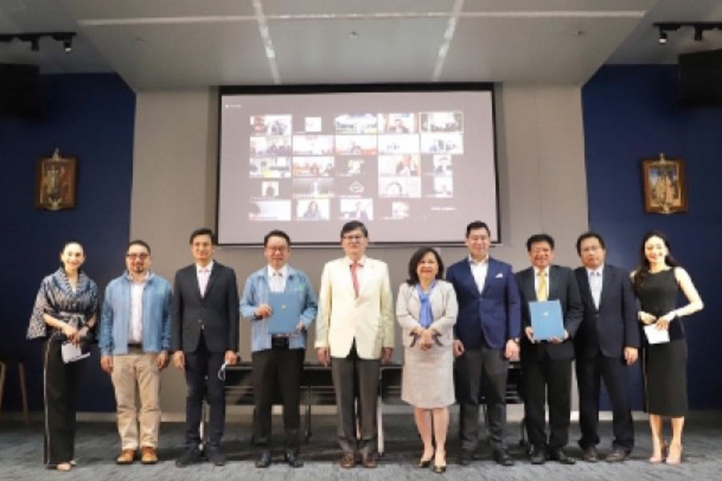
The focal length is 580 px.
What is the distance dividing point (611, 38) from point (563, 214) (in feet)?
5.65

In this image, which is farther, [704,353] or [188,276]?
[704,353]

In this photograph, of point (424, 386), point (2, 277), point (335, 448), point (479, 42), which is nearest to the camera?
point (424, 386)

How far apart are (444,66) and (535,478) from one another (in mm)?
3784

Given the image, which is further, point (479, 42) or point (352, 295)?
point (479, 42)

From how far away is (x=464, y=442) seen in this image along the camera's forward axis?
3.77m

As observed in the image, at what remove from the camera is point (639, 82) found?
6219 mm

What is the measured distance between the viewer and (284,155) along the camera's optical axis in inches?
228

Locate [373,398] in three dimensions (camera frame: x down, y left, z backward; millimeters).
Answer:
(1020, -80, -3730)

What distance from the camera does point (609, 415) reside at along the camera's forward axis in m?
5.64

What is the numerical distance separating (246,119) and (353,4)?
1.87 metres

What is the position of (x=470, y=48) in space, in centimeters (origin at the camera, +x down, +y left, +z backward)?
(-173, -99, -520)

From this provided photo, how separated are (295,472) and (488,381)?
136cm

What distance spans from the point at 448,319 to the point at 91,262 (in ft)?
13.6

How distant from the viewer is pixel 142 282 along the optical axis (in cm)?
401

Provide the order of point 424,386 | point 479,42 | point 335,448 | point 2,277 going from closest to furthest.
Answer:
point 424,386 → point 335,448 → point 479,42 → point 2,277

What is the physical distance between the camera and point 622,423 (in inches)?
153

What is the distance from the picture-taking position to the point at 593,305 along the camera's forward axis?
389 cm

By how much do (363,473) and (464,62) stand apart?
380cm

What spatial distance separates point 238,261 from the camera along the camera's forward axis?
582 cm

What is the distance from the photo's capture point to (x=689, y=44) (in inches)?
234

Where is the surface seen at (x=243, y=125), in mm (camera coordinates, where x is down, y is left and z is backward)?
(-1168, 1193, -5852)
